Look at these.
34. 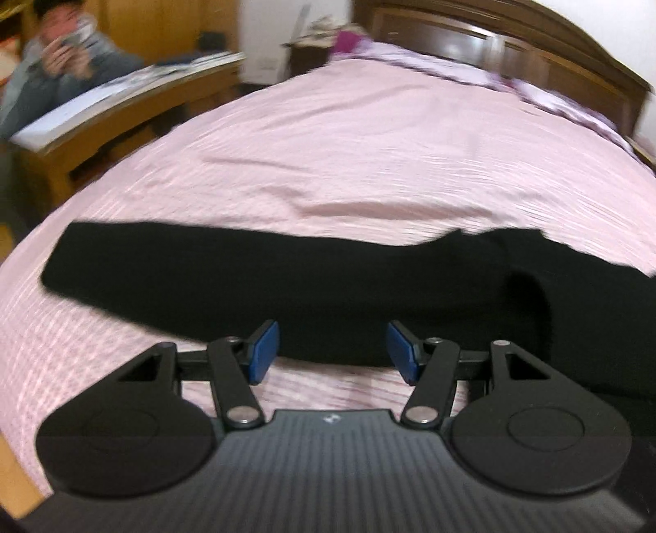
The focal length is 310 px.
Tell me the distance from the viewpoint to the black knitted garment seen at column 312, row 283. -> 24.3 cm
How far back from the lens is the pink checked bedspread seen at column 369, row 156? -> 43.4 cm
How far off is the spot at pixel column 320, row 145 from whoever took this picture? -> 45.1 cm
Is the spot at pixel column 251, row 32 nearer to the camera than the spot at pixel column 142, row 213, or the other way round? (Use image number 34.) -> The spot at pixel column 142, row 213
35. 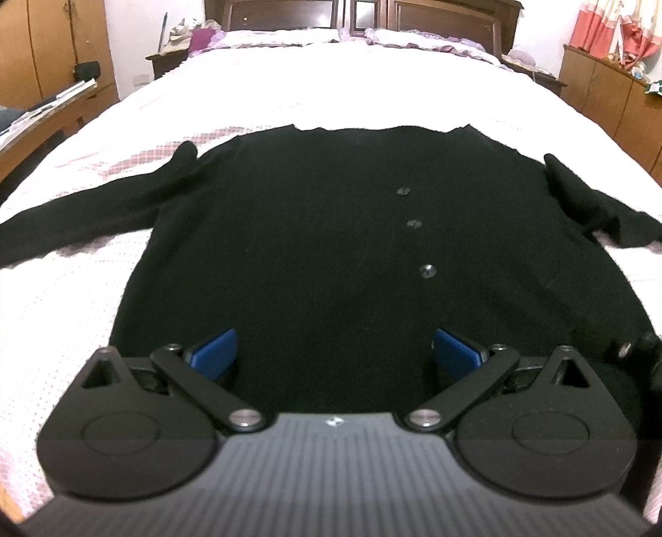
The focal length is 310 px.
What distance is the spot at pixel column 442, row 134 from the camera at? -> 38.9 cm
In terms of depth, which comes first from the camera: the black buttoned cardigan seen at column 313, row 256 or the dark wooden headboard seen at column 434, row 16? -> The black buttoned cardigan
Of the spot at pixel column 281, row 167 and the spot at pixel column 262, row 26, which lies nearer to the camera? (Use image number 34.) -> The spot at pixel column 281, row 167
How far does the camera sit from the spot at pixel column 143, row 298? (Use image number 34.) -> 21.5 cm
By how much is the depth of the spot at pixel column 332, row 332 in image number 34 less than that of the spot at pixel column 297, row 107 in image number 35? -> 23.9 cm
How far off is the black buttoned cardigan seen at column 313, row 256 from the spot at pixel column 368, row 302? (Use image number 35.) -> 5.5 cm
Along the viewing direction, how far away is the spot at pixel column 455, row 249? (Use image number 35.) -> 24.0 cm
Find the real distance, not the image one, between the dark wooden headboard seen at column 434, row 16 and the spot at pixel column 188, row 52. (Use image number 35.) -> 155.6 cm
